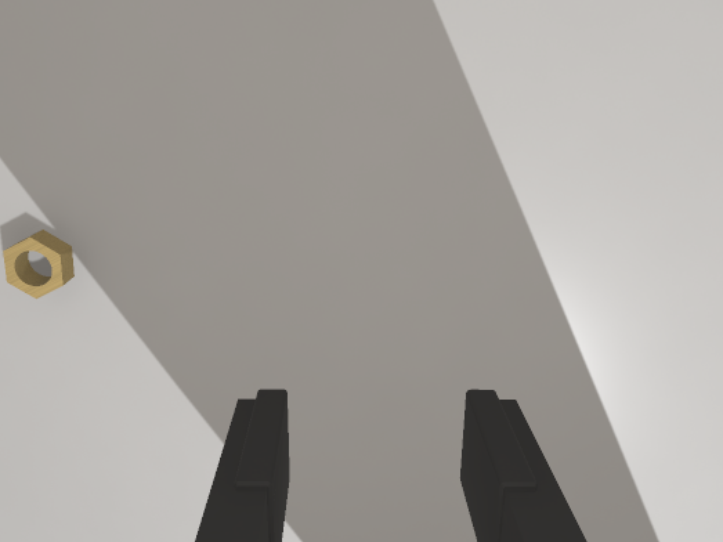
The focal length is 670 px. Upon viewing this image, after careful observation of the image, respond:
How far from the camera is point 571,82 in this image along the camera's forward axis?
0.216 meters

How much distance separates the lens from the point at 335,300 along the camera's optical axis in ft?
0.783

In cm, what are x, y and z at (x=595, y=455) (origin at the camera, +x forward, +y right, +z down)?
(26.0, 9.1, 7.2)

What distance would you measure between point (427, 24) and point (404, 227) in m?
0.065

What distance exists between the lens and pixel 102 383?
9.78 inches

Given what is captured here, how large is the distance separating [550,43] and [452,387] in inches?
4.86

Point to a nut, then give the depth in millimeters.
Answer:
[25, 271], 229 millimeters

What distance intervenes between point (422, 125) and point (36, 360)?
165 millimetres

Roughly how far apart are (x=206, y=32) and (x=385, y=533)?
0.659 ft

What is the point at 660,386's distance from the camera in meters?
0.251

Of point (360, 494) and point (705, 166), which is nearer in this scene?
point (705, 166)

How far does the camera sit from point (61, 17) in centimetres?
20.8

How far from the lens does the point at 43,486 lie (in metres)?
0.263

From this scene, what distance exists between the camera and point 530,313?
241 millimetres

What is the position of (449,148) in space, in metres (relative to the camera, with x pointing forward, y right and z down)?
(0.222, 0.029, -0.040)

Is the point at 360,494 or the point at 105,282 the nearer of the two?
the point at 105,282

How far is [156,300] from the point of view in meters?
0.238
